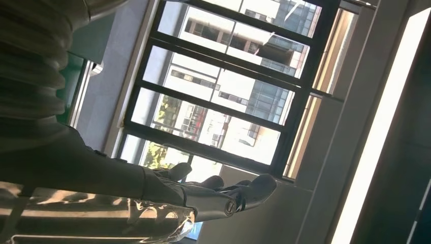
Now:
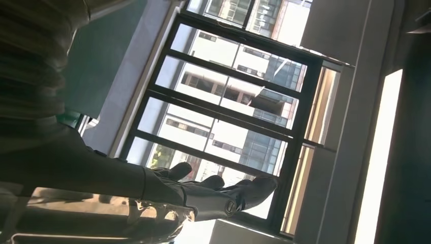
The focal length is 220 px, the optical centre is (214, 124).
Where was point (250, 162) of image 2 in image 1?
[256, 113]
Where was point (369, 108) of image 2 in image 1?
[384, 55]
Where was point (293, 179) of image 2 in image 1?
[298, 129]
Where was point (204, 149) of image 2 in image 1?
[210, 100]
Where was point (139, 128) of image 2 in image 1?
[144, 78]
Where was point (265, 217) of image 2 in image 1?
[269, 163]
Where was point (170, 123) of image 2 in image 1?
[175, 75]
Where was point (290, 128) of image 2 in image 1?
[298, 77]
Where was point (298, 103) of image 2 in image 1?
[308, 51]
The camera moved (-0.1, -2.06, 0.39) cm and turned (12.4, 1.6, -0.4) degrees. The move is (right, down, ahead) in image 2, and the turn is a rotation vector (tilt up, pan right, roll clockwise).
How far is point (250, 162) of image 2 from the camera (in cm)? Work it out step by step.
Same point in image 1: (256, 113)
Lens distortion: small
Without the rotation = (256, 113) rotated by (-12.4, -1.6, 0.4) degrees = (250, 161)
Disparity in y = 161 − 162 = -1 px, too small to triangulate
Depth ≈ 270.4 cm
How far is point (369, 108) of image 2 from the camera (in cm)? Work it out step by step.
Same point in image 1: (384, 55)
Lens distortion: small
Without the rotation = (384, 55) rotated by (-12.4, -1.6, 0.4) degrees = (368, 107)
Disparity in x = 368 − 369 = -1 px, too small to triangulate
Depth ≈ 258.8 cm
